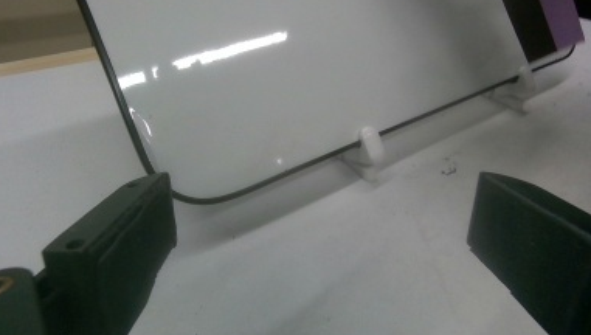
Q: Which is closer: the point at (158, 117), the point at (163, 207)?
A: the point at (163, 207)
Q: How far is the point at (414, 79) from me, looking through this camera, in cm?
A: 22.1 cm
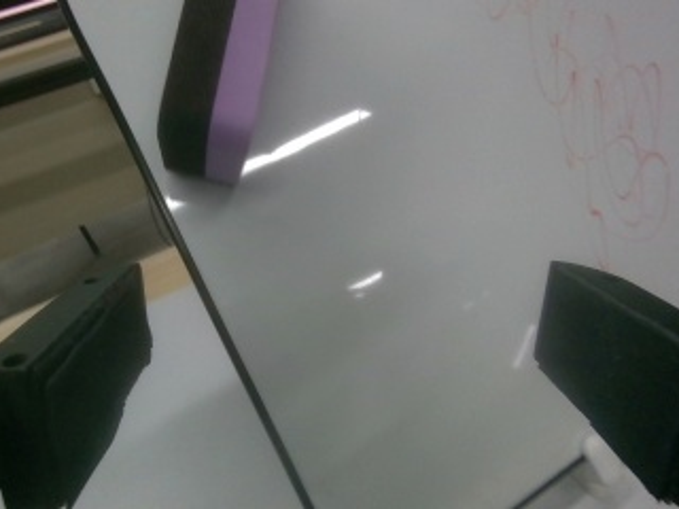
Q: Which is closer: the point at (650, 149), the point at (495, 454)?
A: the point at (495, 454)
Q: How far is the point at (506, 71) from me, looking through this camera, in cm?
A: 22.5 cm
